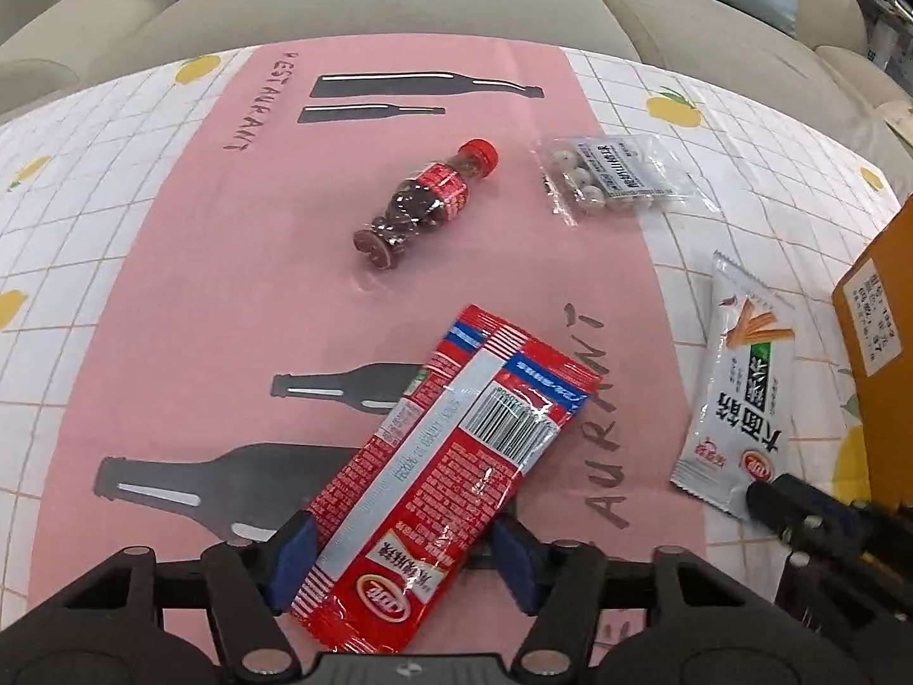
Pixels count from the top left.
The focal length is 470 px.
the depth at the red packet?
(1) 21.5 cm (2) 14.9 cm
2
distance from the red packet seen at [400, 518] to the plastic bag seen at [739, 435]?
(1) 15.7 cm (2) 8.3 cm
1
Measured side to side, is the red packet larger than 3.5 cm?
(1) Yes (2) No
1
